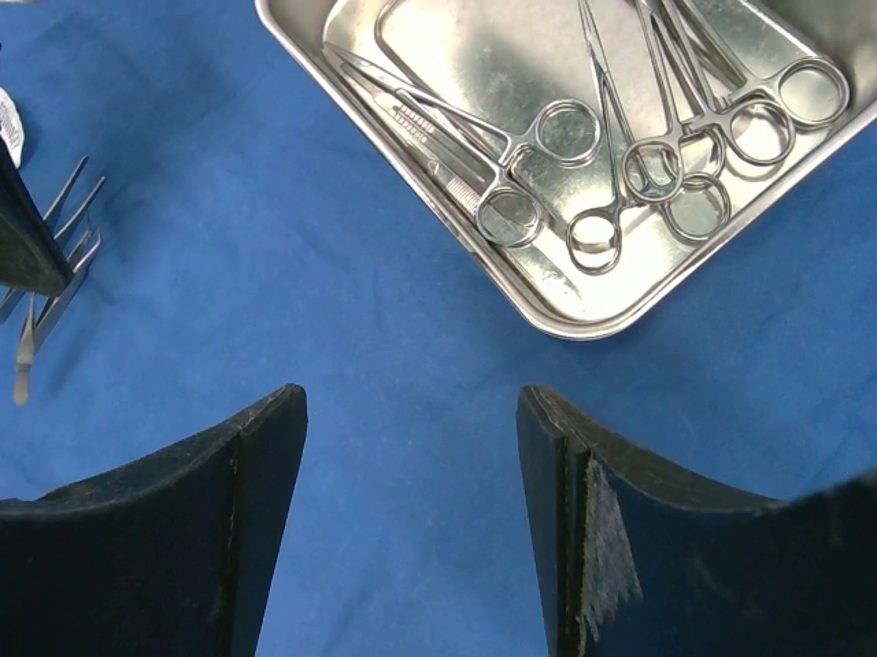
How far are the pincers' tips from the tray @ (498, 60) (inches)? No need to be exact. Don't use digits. seven inches
